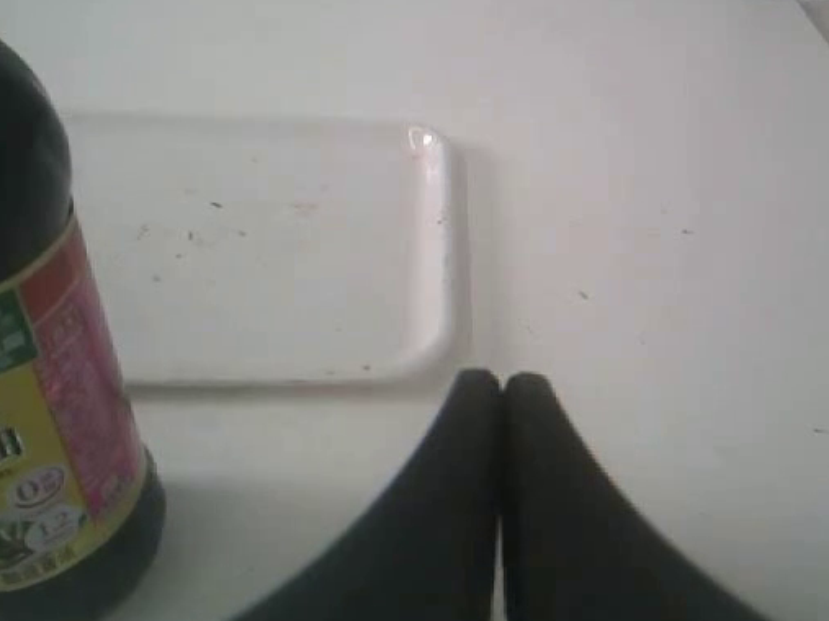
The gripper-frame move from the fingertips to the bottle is 105 mm to the left, 63 mm down and 65 mm forward.
